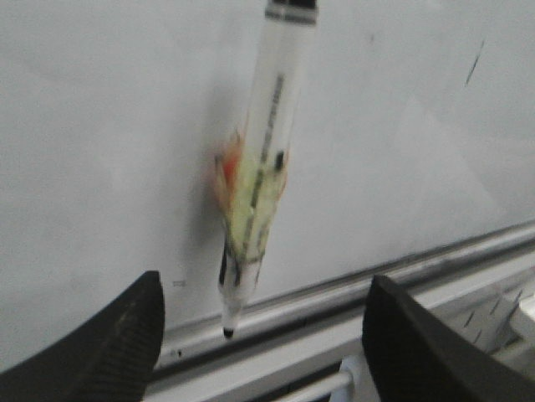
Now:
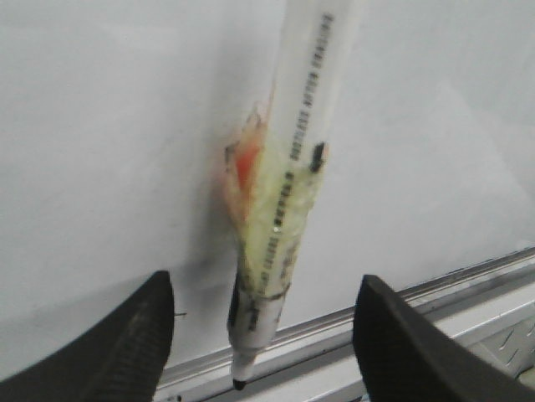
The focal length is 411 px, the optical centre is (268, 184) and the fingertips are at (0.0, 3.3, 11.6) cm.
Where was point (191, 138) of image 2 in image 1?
[190, 151]
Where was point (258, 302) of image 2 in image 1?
[241, 265]
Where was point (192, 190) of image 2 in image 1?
[191, 187]
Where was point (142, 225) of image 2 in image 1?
[154, 213]
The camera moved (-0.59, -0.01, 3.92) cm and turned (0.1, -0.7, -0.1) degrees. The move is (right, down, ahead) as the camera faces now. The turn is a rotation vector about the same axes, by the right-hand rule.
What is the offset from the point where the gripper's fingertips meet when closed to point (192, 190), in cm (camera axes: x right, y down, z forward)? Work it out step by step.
In image 1: (191, 187)
Lens distortion: small
Corrected for the turn = (191, 187) rotated by (-0.1, 0.7, 0.1) degrees = (196, 188)
Parallax in x = 196 - 192 = 4 px, too small to triangulate
Depth: about 10.4 cm
Right of the camera = (x - centre x) * depth / focal length = (192 - 268) * 10.4 / 411 = -1.9 cm
Down from the camera = (y - centre y) * depth / focal length = (190 - 184) * 10.4 / 411 = 0.2 cm
From the fingertips = (right, down, depth) - fingertips = (-1.9, 0.2, 10.4) - (0.0, 3.3, 11.6) = (-1.9, -3.1, -1.2) cm
If I closed now, would that point be between the fingertips? no
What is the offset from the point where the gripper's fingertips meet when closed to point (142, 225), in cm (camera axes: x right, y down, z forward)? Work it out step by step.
In image 1: (154, 213)
Lens distortion: small
Corrected for the turn = (154, 213) rotated by (-0.1, 0.7, 0.1) degrees = (159, 213)
Parallax in x = 159 - 142 = 17 px
Pixels from centre = 159 - 268 = -109 px
Depth = (focal length * move right - pixels from centre * move ahead) / parallax = (411 * (-0.59) - (-109) * 3.92) / 17 = (-242.49 - (-427.28)) / 17 = 184.79 / 17 = 10.9 cm
Right of the camera = (x - centre x) * depth / focal length = (142 - 268) * 10.9 / 411 = -3.3 cm
Down from the camera = (y - centre y) * depth / focal length = (225 - 184) * 10.9 / 411 = 1.1 cm
From the fingertips = (right, down, depth) - fingertips = (-3.3, 1.1, 10.9) - (0.0, 3.3, 11.6) = (-3.3, -2.2, -0.7) cm
If I closed now, would that point be between the fingertips? no
